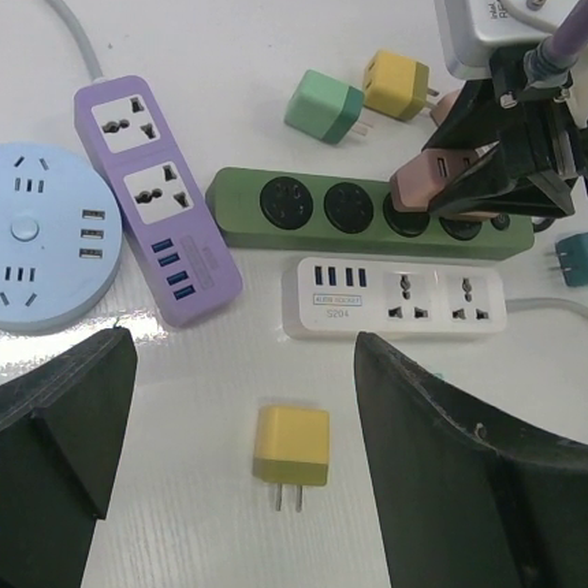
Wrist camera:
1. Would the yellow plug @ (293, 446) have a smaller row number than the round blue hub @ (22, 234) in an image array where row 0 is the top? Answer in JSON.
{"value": "no"}
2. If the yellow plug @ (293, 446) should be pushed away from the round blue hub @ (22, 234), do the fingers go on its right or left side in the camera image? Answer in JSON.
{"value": "left"}
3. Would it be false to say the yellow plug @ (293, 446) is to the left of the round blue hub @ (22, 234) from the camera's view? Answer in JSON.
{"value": "yes"}
